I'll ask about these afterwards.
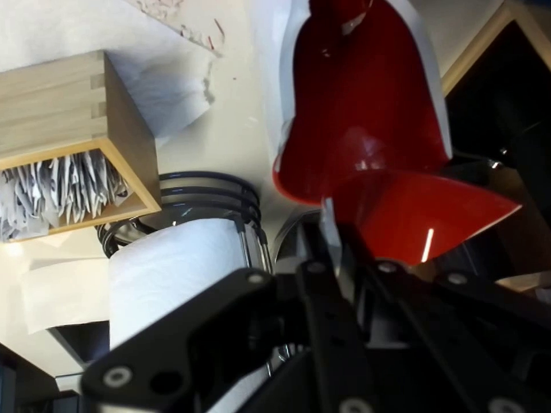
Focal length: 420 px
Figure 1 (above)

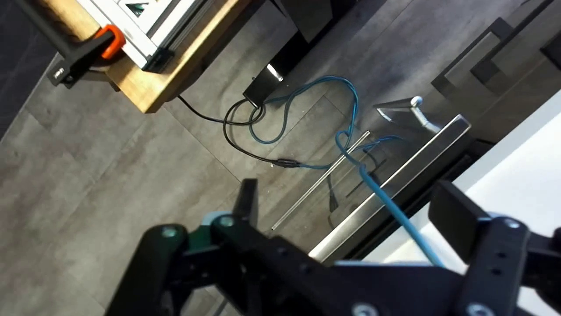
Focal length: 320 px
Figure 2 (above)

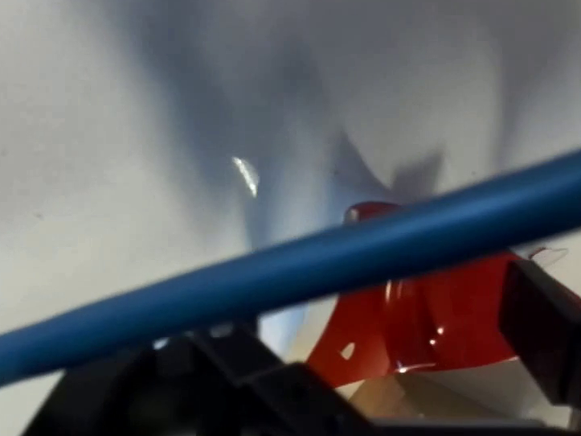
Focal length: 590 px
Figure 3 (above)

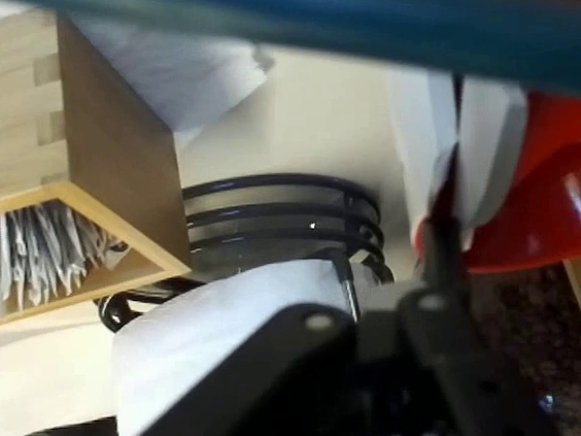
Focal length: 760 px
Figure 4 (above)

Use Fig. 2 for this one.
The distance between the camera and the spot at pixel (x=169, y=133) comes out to 134.4 centimeters.
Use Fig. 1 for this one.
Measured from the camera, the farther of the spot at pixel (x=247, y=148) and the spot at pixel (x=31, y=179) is the spot at pixel (x=247, y=148).
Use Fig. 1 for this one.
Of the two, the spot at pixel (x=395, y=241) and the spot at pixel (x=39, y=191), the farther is the spot at pixel (x=39, y=191).
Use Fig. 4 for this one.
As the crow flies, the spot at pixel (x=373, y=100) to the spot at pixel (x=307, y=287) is 9.4 centimeters.
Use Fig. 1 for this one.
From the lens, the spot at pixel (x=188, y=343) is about 9.2 centimeters away.
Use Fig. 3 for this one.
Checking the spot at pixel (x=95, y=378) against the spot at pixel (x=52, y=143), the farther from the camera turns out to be the spot at pixel (x=52, y=143).
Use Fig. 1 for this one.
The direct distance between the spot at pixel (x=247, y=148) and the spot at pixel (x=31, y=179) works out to 17.1 centimeters.
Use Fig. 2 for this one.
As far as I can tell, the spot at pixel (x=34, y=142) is 150.6 centimeters from the camera.
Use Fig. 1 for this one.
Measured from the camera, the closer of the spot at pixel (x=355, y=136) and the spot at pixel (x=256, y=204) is the spot at pixel (x=355, y=136).
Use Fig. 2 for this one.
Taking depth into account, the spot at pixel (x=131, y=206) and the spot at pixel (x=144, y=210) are 6.6 centimeters apart.
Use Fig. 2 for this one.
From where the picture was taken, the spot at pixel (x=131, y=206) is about 144.7 centimeters away.
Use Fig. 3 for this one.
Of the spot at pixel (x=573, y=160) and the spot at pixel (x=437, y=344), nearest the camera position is the spot at pixel (x=573, y=160).
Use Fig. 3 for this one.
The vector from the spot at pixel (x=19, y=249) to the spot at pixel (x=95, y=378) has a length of 6.7 centimeters.
